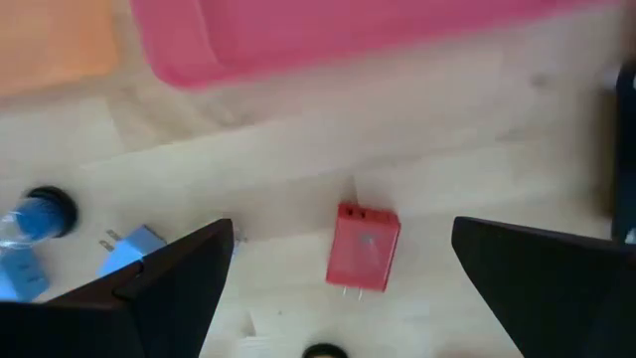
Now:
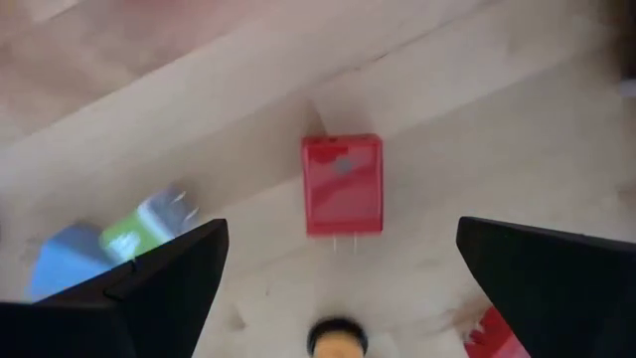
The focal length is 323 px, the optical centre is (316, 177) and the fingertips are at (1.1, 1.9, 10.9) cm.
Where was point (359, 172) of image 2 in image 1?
[377, 244]
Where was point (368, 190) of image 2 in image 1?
[380, 259]
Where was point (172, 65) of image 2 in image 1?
[251, 127]
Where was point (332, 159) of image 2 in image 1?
[359, 229]
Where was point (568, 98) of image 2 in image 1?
[554, 219]
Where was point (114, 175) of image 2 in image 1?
[186, 197]
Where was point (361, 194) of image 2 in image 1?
[374, 260]
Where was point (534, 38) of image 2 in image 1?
[534, 169]
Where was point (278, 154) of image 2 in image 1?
[316, 210]
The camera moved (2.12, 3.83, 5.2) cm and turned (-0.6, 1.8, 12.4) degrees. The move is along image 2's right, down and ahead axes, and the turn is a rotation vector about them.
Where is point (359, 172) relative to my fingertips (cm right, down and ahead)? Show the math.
Match in image 1: (377, 244)
Lens distortion: small
Corrected for the turn = (377, 244) rotated by (0.6, -1.8, -12.4) degrees = (379, 227)
Shift in y = 227 − 172 = 55 px
Pixels from centre = 227 − 177 = 50 px
Depth = (focal length × move down − pixels from centre × move ahead) ÷ shift = (323 × 3.83 − 50 × 5.2) ÷ 55 = (1237.09 − 260) ÷ 55 = 977.09 ÷ 55 = 17.8 cm
Right of the camera = (x − centre x) × depth ÷ focal length = (359 − 316) × 17.8 ÷ 323 = 2.4 cm
Down from the camera = (y − centre y) × depth ÷ focal length = (172 − 177) × 17.8 ÷ 323 = -0.3 cm
From the fingertips = (right, down, depth) − fingertips = (2.4, -0.3, 17.8) − (1.1, 1.9, 10.9) = (1.3, -2.2, 6.9) cm
Between the fingers? no
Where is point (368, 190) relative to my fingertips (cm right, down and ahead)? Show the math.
Match in image 1: (380, 259)
Lens distortion: small
Corrected for the turn = (380, 259) rotated by (0.6, -1.8, -12.4) degrees = (385, 241)
Shift in y = 241 − 190 = 51 px
Pixels from centre = 241 − 177 = 64 px
Depth = (focal length × move down − pixels from centre × move ahead) ÷ shift = (323 × 3.83 − 64 × 5.2) ÷ 51 = (1237.09 − 332.8) ÷ 51 = 904.29 ÷ 51 = 17.7 cm
Right of the camera = (x − centre x) × depth ÷ focal length = (368 − 316) × 17.7 ÷ 323 = 2.8 cm
Down from the camera = (y − centre y) × depth ÷ focal length = (190 − 177) × 17.7 ÷ 323 = 0.7 cm
From the fingertips = (right, down, depth) − fingertips = (2.8, 0.7, 17.7) − (1.1, 1.9, 10.9) = (1.7, -1.2, 6.8) cm
Between the fingers? no
